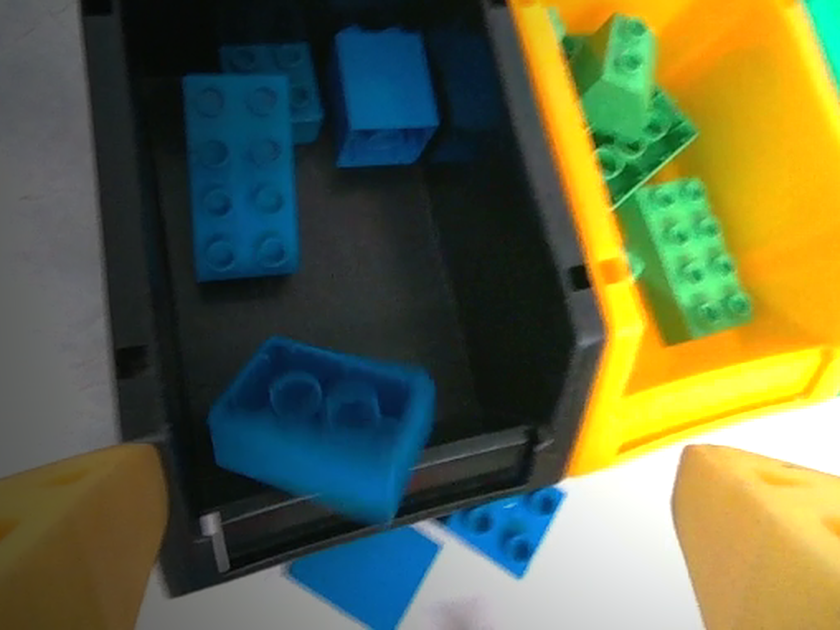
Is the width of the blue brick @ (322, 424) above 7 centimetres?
no

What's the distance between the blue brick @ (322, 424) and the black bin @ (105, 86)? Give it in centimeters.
9.6

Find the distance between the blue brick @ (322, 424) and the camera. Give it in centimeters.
15.5

